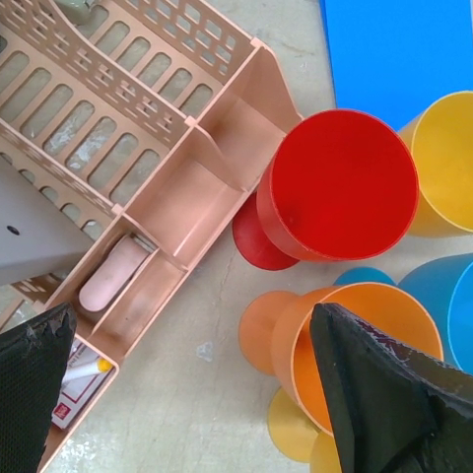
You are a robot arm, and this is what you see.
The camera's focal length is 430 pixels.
If you covered the left half of this photo with your hand, would most of the yellow cup seen at <468, 138> still be visible? Yes
If the red cup seen at <332, 214> and the yellow cup seen at <468, 138> traded places, would the yellow cup seen at <468, 138> end up to the right or left of the red cup seen at <332, 214>? Left
Suppose someone rolled the red cup seen at <332, 214> directly at the orange cup seen at <416, 332>. Would it head toward the left or right of the photo? Right
Suppose a toy car drives from the orange cup seen at <416, 332> straight to the photo's right side. Does it have to cross the middle of the photo? No
